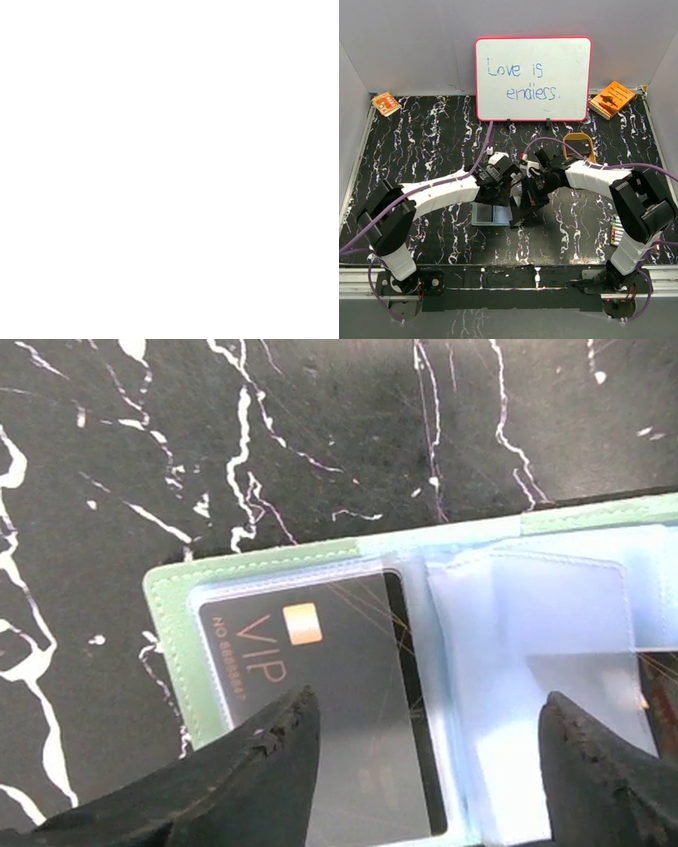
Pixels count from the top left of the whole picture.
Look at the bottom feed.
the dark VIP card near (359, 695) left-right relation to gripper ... left
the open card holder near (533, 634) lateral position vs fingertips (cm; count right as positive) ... 3
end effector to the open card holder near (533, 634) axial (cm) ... 3
